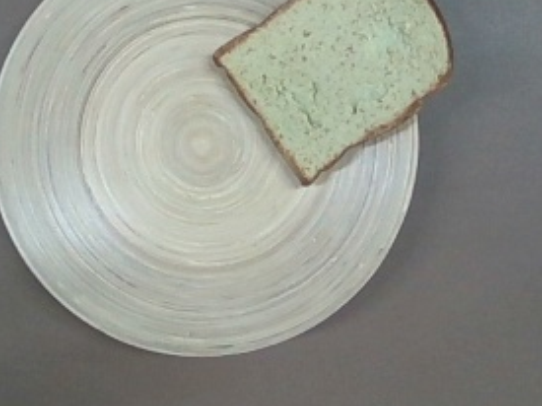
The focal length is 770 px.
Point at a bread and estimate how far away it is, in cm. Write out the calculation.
Location: (343, 62)
Edges: (262, 119), (432, 1)
Size in pixels = sqrt((432 - 262)**2 + (119 - 1)**2) = 207 px
True size ~ 13.9 cm
Distance from the camera = focal length * true size / size in pixels = 770 * 13.9 / 207 = 51.7 cm
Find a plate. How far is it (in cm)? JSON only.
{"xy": [156, 209], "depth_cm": 56.9}
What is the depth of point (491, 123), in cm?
56.8
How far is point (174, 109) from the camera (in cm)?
56.6
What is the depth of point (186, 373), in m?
0.59
